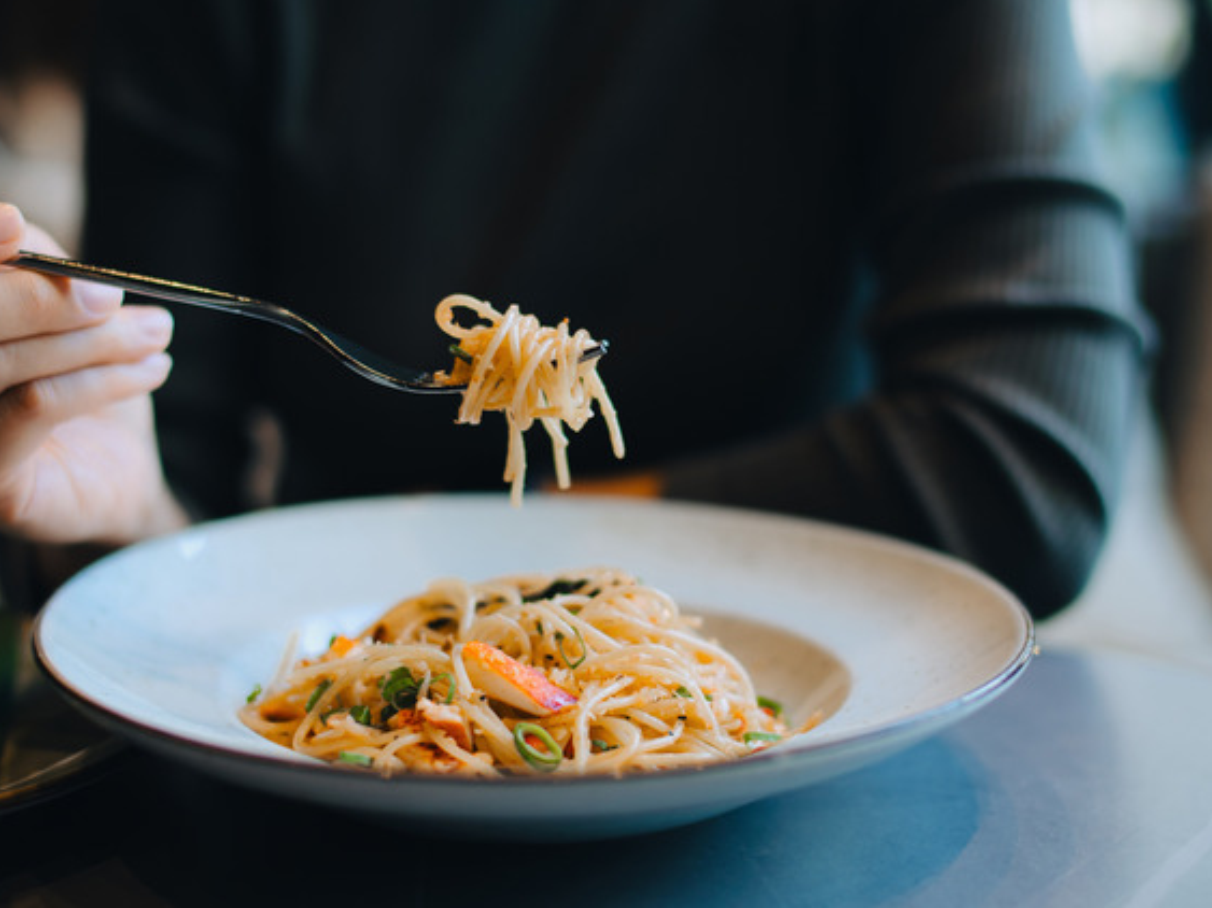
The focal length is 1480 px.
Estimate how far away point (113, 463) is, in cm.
43.3
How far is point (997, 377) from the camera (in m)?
0.51
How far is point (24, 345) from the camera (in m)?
0.34
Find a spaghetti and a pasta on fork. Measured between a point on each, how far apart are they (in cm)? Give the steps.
Spaghetti: at (522, 683), depth ≈ 34.9 cm
Pasta on fork: at (526, 379), depth ≈ 39.1 cm
Difference across the image ≈ 7.3 cm
Depth difference = 39.1 - 34.9 = 4.2 cm
Distance = √(difference across the image² + depth difference²) = √(7.3² + 4.2²) = 8.4 cm
